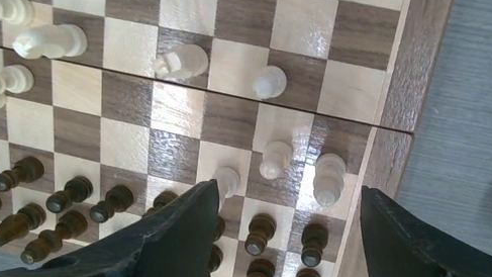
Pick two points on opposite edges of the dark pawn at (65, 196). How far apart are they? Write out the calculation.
Actual span ≈ 2.8 cm
Edges: (47, 209), (89, 181)
Span in the image = √((89 − 47)² + (209 − 181)²) = 50 px
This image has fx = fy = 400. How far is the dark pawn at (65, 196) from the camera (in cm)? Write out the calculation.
Distance = focal length × actual span / span in the image = 400 × 2.8 / 50 = 22.4 cm
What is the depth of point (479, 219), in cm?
24.6
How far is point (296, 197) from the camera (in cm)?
22.9
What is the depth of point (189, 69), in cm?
18.9
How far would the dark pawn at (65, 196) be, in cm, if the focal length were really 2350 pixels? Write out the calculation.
Distance = focal length × actual span / span in the image = 2350 × 2.8 / 50 = 131.6 cm
